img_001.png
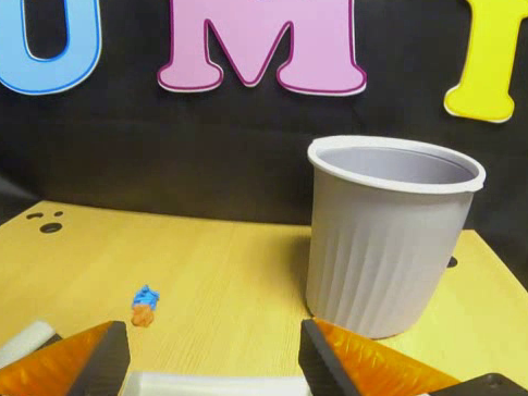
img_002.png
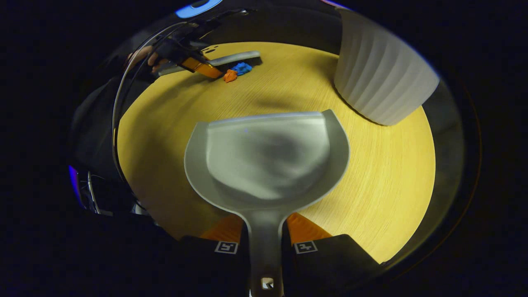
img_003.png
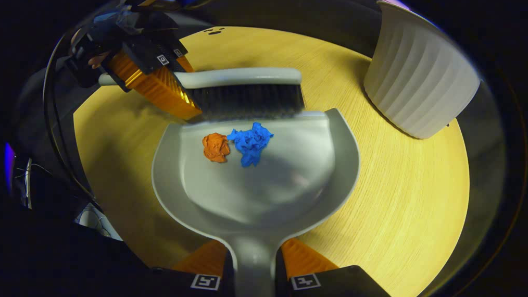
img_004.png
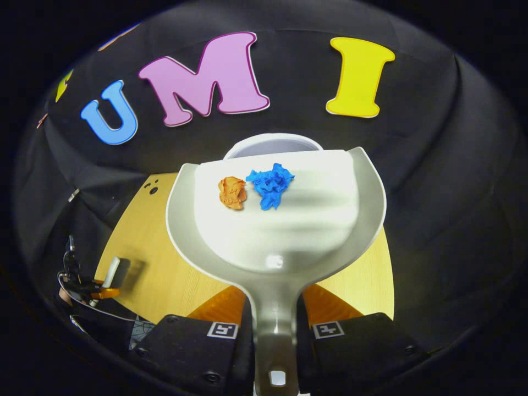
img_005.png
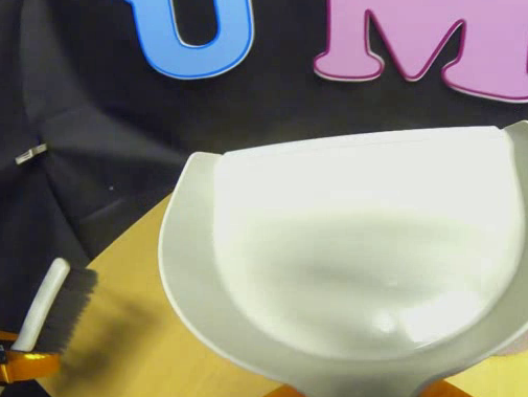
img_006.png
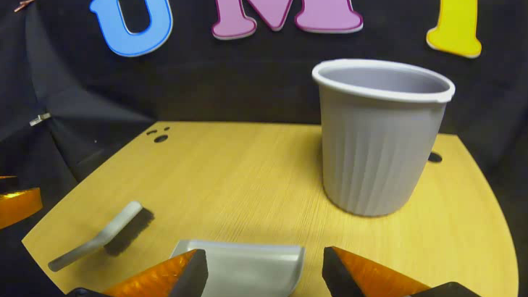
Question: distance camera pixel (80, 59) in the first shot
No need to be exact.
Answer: 53 cm

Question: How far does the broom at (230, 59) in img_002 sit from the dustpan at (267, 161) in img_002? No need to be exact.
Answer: 27 cm

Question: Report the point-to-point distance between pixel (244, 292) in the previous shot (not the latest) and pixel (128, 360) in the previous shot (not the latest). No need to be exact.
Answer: 41 cm

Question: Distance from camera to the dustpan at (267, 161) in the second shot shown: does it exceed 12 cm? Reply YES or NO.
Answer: YES

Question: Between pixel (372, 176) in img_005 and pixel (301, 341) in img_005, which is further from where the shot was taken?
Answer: Pixel (372, 176) in img_005

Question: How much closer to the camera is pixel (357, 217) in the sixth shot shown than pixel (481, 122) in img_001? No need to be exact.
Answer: 21 cm

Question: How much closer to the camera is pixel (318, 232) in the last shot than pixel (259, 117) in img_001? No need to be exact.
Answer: 26 cm

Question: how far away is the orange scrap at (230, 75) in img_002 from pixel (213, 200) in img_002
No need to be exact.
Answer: 28 cm

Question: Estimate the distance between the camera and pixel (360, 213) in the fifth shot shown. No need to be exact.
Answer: 17 cm

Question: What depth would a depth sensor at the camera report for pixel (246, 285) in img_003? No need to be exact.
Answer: 7 cm

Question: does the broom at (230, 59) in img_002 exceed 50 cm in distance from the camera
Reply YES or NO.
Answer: NO

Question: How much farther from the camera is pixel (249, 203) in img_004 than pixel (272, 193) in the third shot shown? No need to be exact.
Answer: 3 cm

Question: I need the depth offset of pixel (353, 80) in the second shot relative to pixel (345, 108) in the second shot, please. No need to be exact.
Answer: -5 cm

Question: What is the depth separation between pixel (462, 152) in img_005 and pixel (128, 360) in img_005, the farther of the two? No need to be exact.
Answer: 29 cm

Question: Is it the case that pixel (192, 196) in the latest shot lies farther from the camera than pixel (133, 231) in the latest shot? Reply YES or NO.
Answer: YES

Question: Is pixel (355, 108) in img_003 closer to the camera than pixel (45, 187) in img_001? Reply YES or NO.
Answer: YES

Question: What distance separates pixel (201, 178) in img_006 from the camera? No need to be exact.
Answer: 48 cm

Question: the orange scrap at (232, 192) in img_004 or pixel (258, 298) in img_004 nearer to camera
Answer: Pixel (258, 298) in img_004

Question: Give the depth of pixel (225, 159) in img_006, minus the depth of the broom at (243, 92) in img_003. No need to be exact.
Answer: 37 cm

